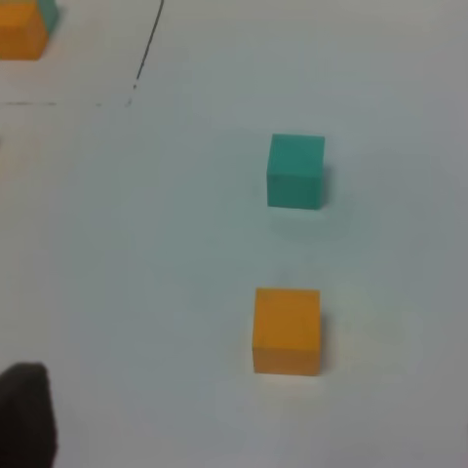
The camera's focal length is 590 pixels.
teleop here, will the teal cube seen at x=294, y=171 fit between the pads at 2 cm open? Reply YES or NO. NO
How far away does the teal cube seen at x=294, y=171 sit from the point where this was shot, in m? 0.430 m
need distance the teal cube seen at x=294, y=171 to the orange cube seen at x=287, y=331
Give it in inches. 5.1 in
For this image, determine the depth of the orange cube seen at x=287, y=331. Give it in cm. 35.4 cm
